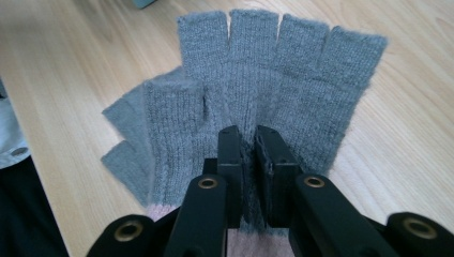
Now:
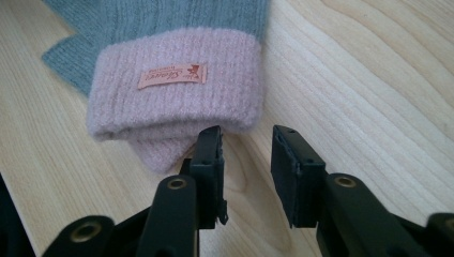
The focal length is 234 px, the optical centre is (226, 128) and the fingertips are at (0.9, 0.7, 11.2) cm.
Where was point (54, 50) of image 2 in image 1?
[109, 155]
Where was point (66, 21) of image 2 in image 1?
[118, 131]
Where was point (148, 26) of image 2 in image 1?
[178, 140]
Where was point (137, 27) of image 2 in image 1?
[169, 143]
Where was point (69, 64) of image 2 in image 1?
[120, 167]
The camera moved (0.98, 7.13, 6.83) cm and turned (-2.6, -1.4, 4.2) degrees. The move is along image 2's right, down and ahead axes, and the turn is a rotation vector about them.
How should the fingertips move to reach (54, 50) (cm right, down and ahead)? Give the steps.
In image 1: (109, 155)
Lens distortion: small
Without the rotation = (109, 155) rotated by (2.6, 1.4, -4.2) degrees = (118, 152)
Parallax in y = 152 − 50 = 102 px
Pixels from centre = 152 − 128 = 24 px
Depth = (focal length × move down − pixels from centre × move ahead) ÷ parallax = (234 × 7.13 − 24 × 6.83) ÷ 102 = (1668.42 − 163.92) ÷ 102 = 1504.5 ÷ 102 = 14.8 cm
Right of the camera ≈ -11.1 cm
Down from the camera ≈ -5.0 cm
From the fingertips = (right, down, depth) − fingertips = (-11.1, -5.0, 14.8) − (0.9, 0.7, 11.2) = (-12.0, -5.7, 3.6) cm
Between the fingers? no
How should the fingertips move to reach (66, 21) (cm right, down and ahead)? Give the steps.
In image 1: (118, 131)
Lens distortion: small
Without the rotation = (118, 131) rotated by (2.6, 1.4, -4.2) degrees = (125, 128)
Parallax in y = 128 − 21 = 107 px
Pixels from centre = 128 − 128 = 0 px
Depth = (focal length × move down − pixels from centre × move ahead) ÷ parallax = (234 × 7.13 − 0 × 6.83) ÷ 107 = (1668.42 − 0) ÷ 107 = 1668.42 ÷ 107 = 15.6 cm
Right of the camera = (x − centre x) × depth ÷ focal length = (66 − 226) × 15.6 ÷ 234 = -10.7 cm
Down from the camera = (y − centre y) × depth ÷ focal length = (21 − 128) × 15.6 ÷ 234 = -7.1 cm
From the fingertips = (right, down, depth) − fingertips = (-10.7, -7.1, 15.6) − (0.9, 0.7, 11.2) = (-11.6, -7.8, 4.4) cm
Between the fingers? no
